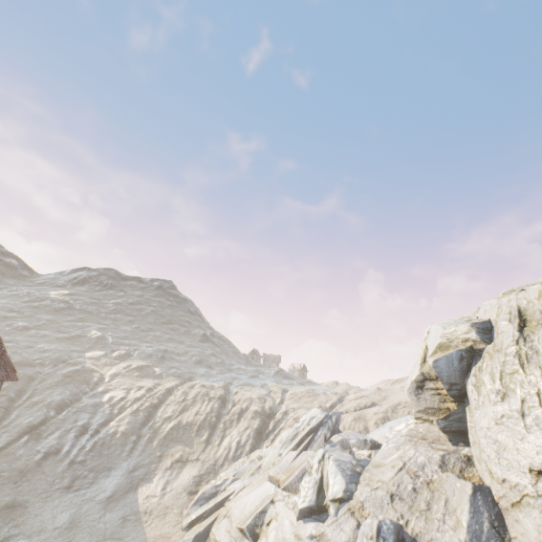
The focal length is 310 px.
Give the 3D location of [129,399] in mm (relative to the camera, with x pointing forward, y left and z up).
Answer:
(45916, 21189, -19349)

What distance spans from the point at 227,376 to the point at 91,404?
31.5 meters

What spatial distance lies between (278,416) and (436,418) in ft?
87.1

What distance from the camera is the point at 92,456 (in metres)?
33.4

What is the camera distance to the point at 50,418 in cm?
3797

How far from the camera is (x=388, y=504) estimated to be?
1905 centimetres

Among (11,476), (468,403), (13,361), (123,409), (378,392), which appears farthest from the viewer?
(378,392)

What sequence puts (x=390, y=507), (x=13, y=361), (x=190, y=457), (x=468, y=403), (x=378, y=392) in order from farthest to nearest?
(x=378, y=392)
(x=13, y=361)
(x=190, y=457)
(x=468, y=403)
(x=390, y=507)

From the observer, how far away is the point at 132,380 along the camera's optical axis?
53170 millimetres

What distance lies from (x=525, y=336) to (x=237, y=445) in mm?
33253

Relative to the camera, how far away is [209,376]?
6454 centimetres

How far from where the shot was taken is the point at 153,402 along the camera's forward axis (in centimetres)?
4621

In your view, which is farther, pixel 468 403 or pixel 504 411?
pixel 468 403

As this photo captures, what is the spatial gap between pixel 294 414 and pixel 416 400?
81.5 ft

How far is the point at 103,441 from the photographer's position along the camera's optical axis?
35.5 metres

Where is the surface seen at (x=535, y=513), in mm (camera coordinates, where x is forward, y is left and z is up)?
(13519, -11930, -10973)

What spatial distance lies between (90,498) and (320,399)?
36762mm

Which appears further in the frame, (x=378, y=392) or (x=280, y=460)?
(x=378, y=392)

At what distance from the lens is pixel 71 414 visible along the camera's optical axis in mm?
38880

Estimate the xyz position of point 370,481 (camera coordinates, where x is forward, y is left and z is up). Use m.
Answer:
(21.40, -7.05, -14.94)

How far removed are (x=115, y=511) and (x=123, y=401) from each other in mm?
19000

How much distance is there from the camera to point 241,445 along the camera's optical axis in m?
38.1

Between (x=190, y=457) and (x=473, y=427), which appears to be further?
(x=190, y=457)
